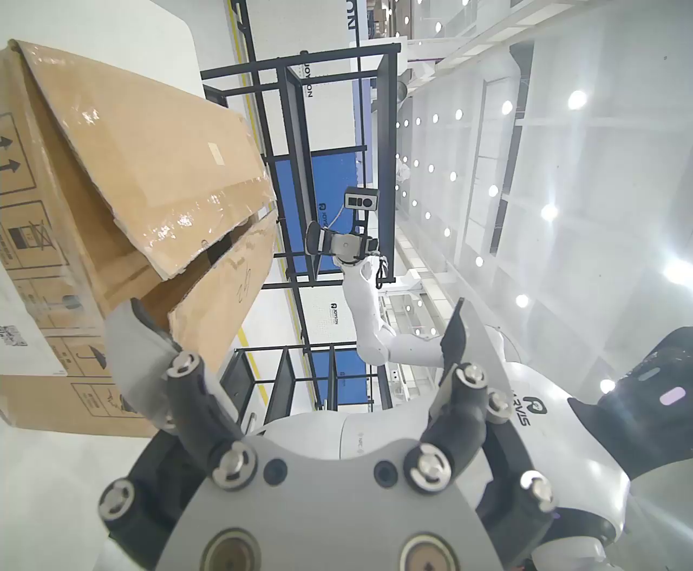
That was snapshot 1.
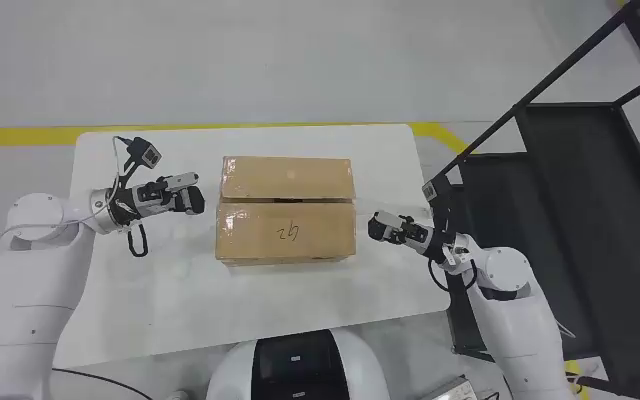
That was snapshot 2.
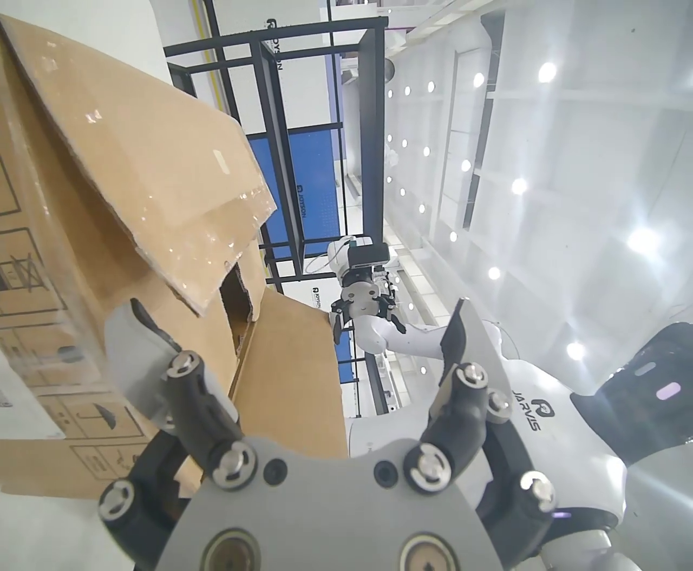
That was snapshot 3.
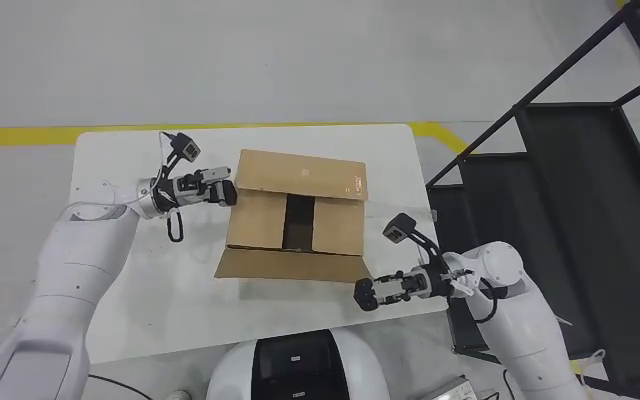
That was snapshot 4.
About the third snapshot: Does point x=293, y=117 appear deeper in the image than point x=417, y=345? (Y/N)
Y

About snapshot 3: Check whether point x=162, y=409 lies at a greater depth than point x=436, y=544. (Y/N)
Y

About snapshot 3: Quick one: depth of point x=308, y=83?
93.7 inches

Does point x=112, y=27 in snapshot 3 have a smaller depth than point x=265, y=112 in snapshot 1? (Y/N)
Y

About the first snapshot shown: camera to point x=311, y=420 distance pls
22.1 inches

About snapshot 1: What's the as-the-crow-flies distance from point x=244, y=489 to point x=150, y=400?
1.9 inches

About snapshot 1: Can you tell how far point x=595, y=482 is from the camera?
12.5 inches

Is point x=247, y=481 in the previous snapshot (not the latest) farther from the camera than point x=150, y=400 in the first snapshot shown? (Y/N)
N

